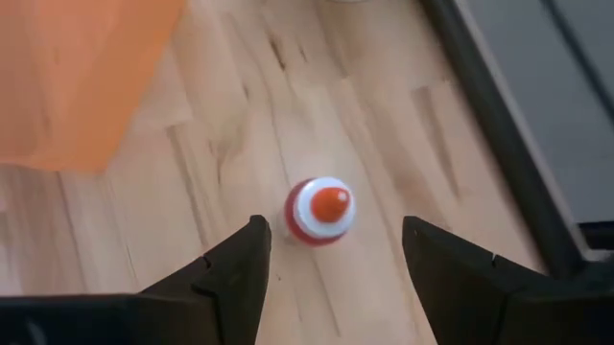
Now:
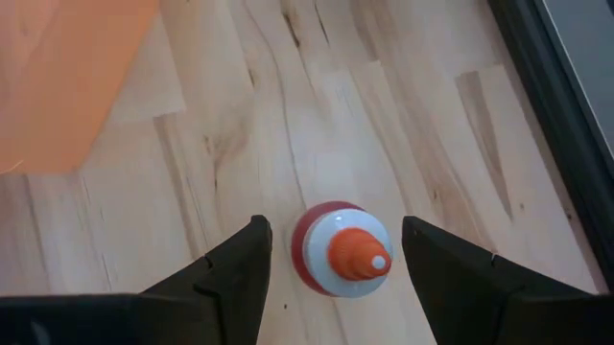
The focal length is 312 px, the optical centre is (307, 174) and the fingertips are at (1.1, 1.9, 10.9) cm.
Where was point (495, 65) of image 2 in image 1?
[442, 81]
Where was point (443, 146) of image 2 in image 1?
[403, 145]
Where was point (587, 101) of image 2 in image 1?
[517, 106]
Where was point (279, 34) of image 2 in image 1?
[267, 58]
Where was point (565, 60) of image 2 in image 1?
[497, 75]
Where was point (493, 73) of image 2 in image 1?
[440, 88]
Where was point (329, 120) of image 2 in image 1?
[310, 126]
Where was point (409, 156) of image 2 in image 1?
[375, 154]
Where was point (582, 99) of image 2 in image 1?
[513, 104]
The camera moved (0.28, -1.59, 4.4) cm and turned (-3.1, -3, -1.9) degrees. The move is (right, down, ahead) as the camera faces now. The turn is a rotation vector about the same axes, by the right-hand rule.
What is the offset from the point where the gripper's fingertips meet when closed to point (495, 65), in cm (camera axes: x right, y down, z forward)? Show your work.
In image 1: (442, 81)
Lens distortion: small
Without the rotation = (442, 81) rotated by (3.1, 3, 1.9) degrees = (468, 65)
Parallax in x = 468 - 495 = -27 px
Pixels from centre = 468 - 307 = 161 px
Depth = (focal length * move right - pixels from centre * move ahead) / parallax = (312 * 0.28 - 161 * 4.4) / (-27) = (87.36 - 708.4) / (-27) = -621.04 / (-27) = 23.0 cm
Right of the camera ≈ 14.0 cm
Down from the camera ≈ -8.1 cm
Offset = (right, down, depth) - fingertips = (14.0, -8.1, 23.0) - (1.1, 1.9, 10.9) = (12.9, -10.0, 12.1) cm
Would the fingertips close on that exact spot? no
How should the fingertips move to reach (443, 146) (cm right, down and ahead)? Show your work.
In image 1: (403, 145)
Lens distortion: small
Without the rotation = (403, 145) rotated by (3.1, 3, 1.9) degrees = (423, 131)
Parallax in x = 423 - 443 = -20 px
Pixels from centre = 423 - 307 = 116 px
Depth = (focal length * move right - pixels from centre * move ahead) / parallax = (312 * 0.28 - 116 * 4.4) / (-20) = (87.36 - 510.4) / (-20) = -423.04 / (-20) = 21.2 cm
Right of the camera = (x - centre x) * depth / focal length = (443 - 307) * 21.2 / 312 = 9.2 cm
Down from the camera = (y - centre y) * depth / focal length = (146 - 174) * 21.2 / 312 = -1.9 cm
Offset = (right, down, depth) - fingertips = (9.2, -1.9, 21.2) - (1.1, 1.9, 10.9) = (8.1, -3.8, 10.3) cm
Would the fingertips close on that exact spot? no
